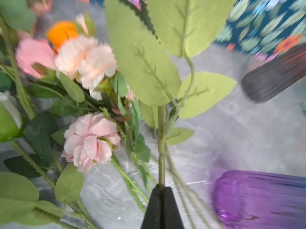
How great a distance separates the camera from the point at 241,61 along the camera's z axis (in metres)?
0.50

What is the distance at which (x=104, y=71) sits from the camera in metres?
0.19

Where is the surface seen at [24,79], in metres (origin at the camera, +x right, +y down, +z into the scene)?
(-0.181, -0.047, 0.214)

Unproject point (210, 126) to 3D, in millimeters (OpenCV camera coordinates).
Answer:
(139, 27, 328)

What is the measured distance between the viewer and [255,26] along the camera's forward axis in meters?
0.46

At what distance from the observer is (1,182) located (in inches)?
6.30

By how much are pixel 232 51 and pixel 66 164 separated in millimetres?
591

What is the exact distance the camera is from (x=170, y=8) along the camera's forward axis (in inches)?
2.76

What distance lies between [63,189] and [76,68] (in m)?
0.15

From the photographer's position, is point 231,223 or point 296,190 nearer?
point 296,190

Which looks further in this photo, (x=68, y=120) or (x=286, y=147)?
(x=286, y=147)

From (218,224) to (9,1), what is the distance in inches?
18.23

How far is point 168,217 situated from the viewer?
6.5 cm

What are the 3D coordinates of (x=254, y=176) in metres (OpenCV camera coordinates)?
(0.172, 0.097, 0.222)

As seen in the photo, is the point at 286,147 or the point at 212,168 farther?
the point at 286,147

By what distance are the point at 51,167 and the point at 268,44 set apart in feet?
2.51

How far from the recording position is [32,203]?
169mm

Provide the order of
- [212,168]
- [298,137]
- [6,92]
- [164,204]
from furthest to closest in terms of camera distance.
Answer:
[298,137] > [212,168] > [6,92] > [164,204]

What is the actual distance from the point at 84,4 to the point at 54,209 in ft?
1.27

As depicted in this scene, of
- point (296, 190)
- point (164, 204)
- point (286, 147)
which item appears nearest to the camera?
point (164, 204)

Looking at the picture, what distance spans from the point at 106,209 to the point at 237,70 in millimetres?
521

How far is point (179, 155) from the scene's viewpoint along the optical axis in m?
0.27

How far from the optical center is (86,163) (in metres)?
0.18
